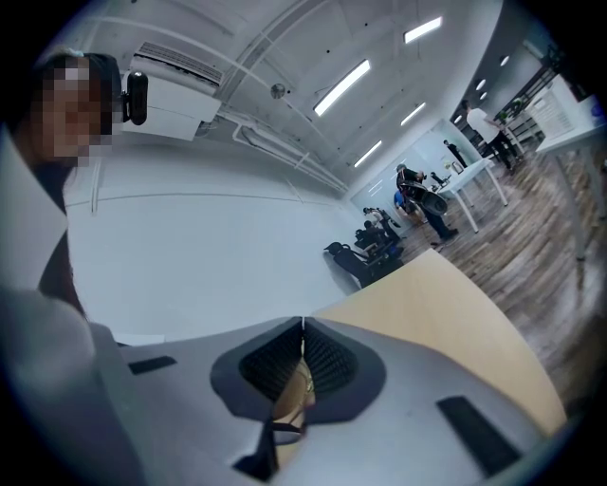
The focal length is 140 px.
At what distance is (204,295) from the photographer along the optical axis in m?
0.702

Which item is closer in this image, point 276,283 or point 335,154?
point 276,283

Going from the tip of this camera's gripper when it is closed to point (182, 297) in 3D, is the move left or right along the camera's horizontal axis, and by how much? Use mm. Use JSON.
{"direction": "left", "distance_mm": 655}

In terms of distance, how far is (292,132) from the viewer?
2.665m

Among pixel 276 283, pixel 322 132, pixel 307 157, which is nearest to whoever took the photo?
pixel 276 283

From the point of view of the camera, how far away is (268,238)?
1365 mm

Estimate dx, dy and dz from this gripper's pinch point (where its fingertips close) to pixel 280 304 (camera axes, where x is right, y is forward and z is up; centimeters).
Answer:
(-18.1, 92.2, -39.2)

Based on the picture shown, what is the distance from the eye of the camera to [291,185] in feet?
8.609

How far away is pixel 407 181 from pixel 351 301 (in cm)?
230.4

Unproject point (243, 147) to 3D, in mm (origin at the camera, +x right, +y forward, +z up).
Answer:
(-1075, 2099, 1695)

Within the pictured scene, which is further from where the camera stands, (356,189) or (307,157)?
(356,189)

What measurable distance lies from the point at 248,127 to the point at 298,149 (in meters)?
1.043

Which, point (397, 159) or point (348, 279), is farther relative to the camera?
point (397, 159)

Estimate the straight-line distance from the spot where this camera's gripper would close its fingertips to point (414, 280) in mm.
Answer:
639

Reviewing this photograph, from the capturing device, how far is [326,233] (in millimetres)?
2364

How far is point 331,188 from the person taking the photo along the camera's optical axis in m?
4.970

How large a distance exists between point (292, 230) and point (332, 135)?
11.202ft

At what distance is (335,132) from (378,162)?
2042mm

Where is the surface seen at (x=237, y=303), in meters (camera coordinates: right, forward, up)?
(-0.425, 0.818, -0.365)

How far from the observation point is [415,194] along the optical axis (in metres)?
1.952

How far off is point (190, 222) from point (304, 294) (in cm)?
110.0

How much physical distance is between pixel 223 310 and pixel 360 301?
788 millimetres

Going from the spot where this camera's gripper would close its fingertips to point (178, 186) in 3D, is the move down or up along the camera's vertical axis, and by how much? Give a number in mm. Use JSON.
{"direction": "up", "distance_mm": 553}

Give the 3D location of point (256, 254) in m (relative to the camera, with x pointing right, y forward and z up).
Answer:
(-0.402, 1.150, -0.080)

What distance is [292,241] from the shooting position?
5.250 ft

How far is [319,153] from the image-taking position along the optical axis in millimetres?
3785

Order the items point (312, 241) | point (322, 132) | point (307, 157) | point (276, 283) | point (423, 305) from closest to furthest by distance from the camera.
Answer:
1. point (423, 305)
2. point (276, 283)
3. point (312, 241)
4. point (307, 157)
5. point (322, 132)
